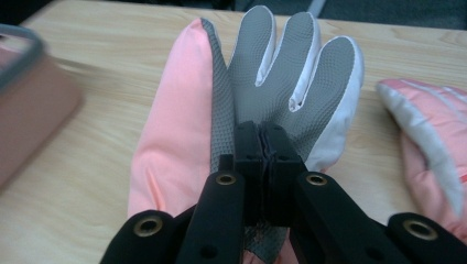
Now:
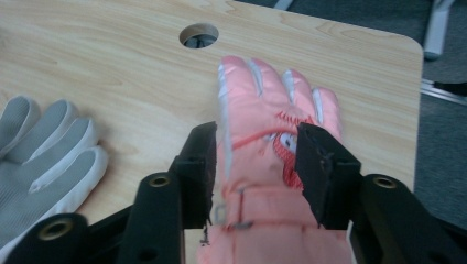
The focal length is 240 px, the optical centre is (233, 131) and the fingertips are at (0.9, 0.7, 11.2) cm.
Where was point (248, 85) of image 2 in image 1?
[446, 110]
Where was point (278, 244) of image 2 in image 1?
out of view
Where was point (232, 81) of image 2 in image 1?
[427, 107]
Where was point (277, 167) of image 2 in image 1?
out of view
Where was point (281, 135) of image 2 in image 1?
out of view
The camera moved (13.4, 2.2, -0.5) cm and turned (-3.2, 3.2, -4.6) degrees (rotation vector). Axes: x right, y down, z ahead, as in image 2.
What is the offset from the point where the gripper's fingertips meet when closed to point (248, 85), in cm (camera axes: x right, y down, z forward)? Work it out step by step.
Same point in image 1: (446, 110)
Lens distortion: small
Corrected for the turn = (446, 110) rotated by (3.2, -3.2, 4.6) degrees = (425, 114)
Shift in x = 425 − 248 = 177 px
Pixels from centre = 425 − 233 = 192 px
Depth = (focal length × move right − pixels from centre × move ahead) / shift = (240 × 13.4 − 192 × (-0.5)) / 177 = (3216 − (-96)) / 177 = 3312 / 177 = 18.7 cm
Right of the camera = (x − centre x) × depth / focal length = (248 − 233) × 18.7 / 240 = 1.2 cm
Down from the camera = (y − centre y) × depth / focal length = (85 − 131) × 18.7 / 240 = -3.6 cm
Offset = (right, down, depth) − fingertips = (1.2, -3.6, 18.7) − (0.9, 0.7, 11.2) = (0.3, -4.3, 7.5) cm
Between the fingers? no
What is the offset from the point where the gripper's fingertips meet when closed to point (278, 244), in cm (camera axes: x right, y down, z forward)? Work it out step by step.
Same point in image 1: out of view, so can't triangulate
Depth by eye ≈ 9.8 cm
Right of the camera = (x − centre x) × depth / focal length = (278 − 233) × 9.8 / 240 = 1.8 cm
Down from the camera = (y − centre y) × depth / focal length = (244 − 131) × 9.8 / 240 = 4.6 cm
Offset = (right, down, depth) − fingertips = (1.8, 4.6, 9.8) − (0.9, 0.7, 11.2) = (0.9, 3.9, -1.4) cm
Between the fingers? no
